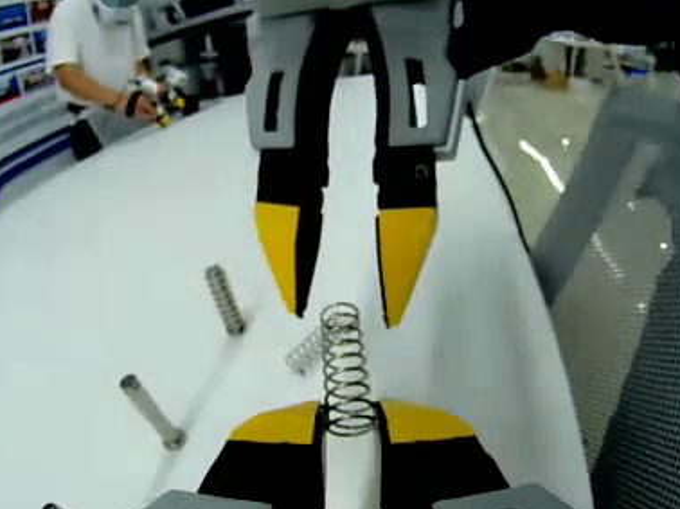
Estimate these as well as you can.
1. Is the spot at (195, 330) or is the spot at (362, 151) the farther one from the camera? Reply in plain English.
The spot at (362, 151), by depth.
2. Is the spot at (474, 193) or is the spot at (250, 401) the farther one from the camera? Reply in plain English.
The spot at (474, 193), by depth.
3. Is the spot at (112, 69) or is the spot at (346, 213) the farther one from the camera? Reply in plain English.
The spot at (112, 69), by depth.
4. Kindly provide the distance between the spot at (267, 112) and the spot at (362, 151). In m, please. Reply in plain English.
It's about 0.466 m.
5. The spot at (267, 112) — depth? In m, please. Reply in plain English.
Roughly 0.146 m from the viewpoint.
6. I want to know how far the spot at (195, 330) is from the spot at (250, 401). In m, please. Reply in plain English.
The distance is about 0.094 m.
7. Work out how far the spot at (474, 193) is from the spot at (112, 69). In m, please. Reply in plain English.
Roughly 1.390 m in a straight line.
